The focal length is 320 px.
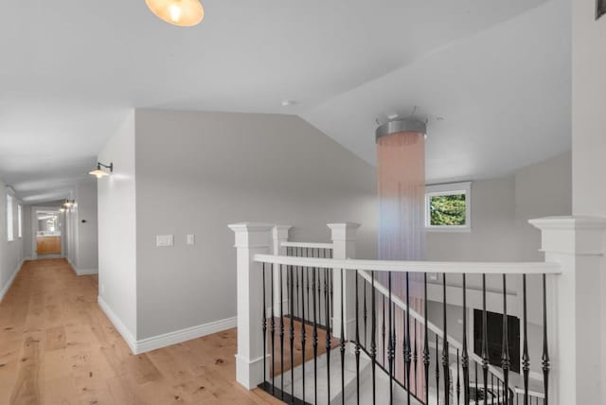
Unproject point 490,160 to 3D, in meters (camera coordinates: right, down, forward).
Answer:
(3.01, -0.68, 5.15)

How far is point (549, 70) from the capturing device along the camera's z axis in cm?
297

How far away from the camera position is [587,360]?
4.63 feet

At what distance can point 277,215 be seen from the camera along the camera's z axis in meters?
4.25

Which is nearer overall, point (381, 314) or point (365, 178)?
point (381, 314)

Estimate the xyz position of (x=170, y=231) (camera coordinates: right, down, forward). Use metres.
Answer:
(-1.38, 0.30, 3.34)

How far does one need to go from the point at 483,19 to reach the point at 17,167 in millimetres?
6357

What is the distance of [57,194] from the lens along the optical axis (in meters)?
9.59

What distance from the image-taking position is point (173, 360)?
2.92 meters

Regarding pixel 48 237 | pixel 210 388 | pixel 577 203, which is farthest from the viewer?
pixel 48 237

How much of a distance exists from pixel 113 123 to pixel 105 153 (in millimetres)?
1203

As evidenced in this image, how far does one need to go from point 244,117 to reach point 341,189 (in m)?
2.03

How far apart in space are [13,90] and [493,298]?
7.57 metres

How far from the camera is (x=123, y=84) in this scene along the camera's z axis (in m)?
2.62

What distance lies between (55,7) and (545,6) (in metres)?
3.06

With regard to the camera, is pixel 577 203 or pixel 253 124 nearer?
pixel 577 203

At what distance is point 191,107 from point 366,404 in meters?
3.28

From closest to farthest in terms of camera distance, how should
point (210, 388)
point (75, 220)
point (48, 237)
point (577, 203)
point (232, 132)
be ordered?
point (577, 203) < point (210, 388) < point (232, 132) < point (75, 220) < point (48, 237)

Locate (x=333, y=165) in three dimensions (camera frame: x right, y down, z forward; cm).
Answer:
(49, -59, 508)

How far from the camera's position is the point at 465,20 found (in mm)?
2213

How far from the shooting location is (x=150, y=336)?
124 inches

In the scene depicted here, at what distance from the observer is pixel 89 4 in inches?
65.4

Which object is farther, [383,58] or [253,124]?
[253,124]
